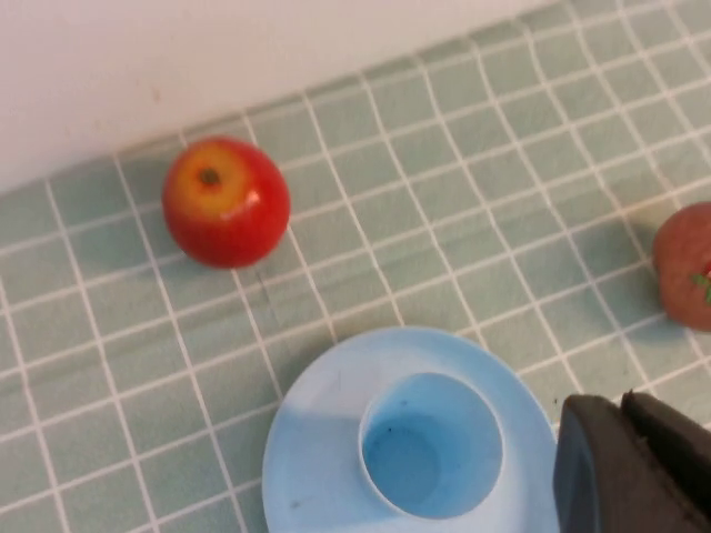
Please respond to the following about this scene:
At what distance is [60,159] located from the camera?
1.511ft

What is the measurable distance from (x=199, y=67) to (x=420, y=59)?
0.603 ft

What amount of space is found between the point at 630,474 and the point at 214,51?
16.23 inches

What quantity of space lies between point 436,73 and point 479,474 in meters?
0.319

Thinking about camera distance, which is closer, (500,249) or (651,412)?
(651,412)

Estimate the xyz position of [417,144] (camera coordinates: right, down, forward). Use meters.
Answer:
(0.045, -0.097, 0.510)

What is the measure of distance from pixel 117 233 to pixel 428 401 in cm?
23.6

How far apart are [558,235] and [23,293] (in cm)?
36.6

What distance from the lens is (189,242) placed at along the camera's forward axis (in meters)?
0.410

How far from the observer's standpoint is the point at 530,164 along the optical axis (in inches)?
20.26

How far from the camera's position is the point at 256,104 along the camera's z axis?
0.506 m

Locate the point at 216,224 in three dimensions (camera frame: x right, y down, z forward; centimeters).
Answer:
(-8.4, -2.9, 40.1)

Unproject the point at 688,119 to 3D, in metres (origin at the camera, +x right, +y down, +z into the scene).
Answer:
(0.265, -0.124, 0.547)

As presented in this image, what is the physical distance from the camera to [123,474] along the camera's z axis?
40.4cm

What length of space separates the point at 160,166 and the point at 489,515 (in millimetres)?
320

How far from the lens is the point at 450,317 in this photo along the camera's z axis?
461 mm

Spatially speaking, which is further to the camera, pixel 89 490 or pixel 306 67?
pixel 306 67

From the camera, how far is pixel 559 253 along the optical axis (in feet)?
1.603

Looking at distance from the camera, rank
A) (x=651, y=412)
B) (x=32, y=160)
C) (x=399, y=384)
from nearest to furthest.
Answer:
(x=651, y=412)
(x=399, y=384)
(x=32, y=160)

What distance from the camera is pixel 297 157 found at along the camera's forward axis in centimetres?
49.4

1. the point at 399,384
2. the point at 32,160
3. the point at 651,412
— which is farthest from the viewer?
the point at 32,160

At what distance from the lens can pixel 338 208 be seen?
1.582 feet

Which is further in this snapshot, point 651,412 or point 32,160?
point 32,160
